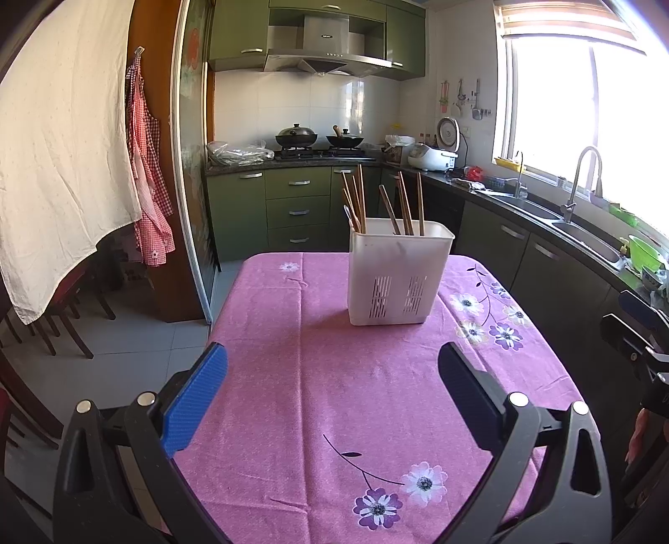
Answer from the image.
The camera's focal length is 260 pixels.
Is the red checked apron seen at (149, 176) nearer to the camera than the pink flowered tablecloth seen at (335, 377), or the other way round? The pink flowered tablecloth is closer to the camera.
